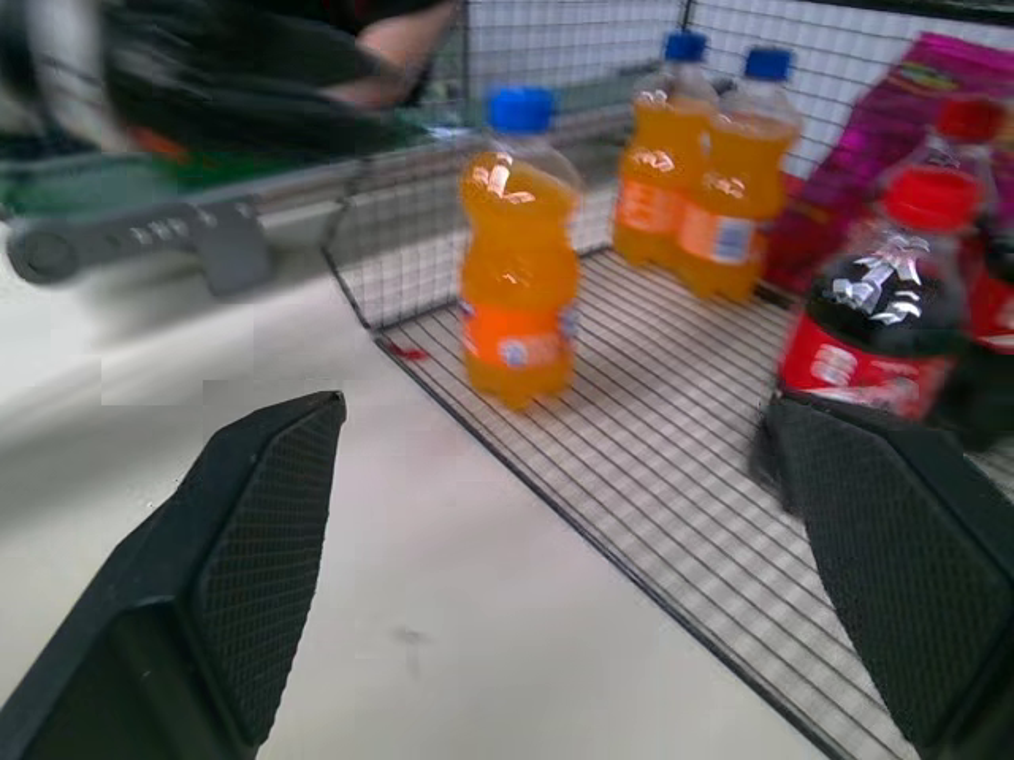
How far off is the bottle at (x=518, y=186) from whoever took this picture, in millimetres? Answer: About 297 mm from the camera.
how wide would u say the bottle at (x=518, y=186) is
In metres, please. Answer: Best guess: 0.054 m.
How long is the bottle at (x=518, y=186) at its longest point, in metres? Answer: I make the bottle at (x=518, y=186) about 0.166 m.
